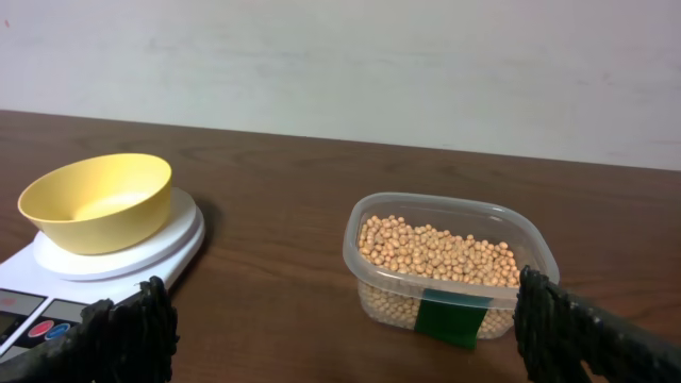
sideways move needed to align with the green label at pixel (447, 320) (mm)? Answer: It's 82mm to the right.
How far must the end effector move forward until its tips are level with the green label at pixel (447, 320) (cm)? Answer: That'd be 12.3cm.
